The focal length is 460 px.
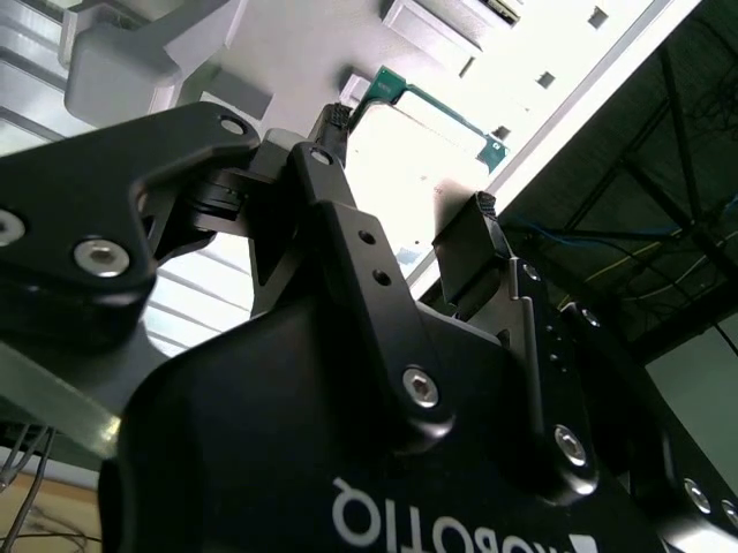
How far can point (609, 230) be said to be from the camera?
1.319 meters

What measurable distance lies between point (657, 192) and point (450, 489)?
123.9cm

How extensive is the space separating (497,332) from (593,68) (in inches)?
9.31

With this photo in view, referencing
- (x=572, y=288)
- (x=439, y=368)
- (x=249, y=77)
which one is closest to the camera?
(x=439, y=368)

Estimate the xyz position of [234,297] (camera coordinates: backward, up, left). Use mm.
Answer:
(-391, -19, 113)

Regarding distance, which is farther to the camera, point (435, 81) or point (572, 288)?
point (572, 288)

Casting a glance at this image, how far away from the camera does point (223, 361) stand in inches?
2.64

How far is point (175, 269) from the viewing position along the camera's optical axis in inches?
14.60

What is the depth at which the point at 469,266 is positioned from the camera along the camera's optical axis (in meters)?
0.145

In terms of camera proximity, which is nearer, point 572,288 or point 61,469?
point 61,469

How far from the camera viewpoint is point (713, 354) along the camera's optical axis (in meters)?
1.099

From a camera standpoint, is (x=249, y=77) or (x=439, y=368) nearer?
(x=439, y=368)

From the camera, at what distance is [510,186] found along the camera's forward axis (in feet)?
1.065

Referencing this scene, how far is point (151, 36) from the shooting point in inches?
5.91

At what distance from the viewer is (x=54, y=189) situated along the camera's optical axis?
6.8 cm

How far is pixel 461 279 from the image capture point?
0.147 metres

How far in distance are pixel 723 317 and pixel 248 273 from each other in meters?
1.213

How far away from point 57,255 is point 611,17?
0.994ft

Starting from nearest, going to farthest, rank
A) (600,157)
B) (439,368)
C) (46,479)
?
(439,368) → (46,479) → (600,157)

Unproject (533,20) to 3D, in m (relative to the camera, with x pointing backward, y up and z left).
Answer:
(-0.258, 0.146, -0.095)

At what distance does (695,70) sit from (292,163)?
1.283 m

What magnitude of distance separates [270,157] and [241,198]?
0.015 metres

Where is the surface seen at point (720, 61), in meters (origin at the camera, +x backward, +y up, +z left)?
(-1.024, 0.484, -0.801)
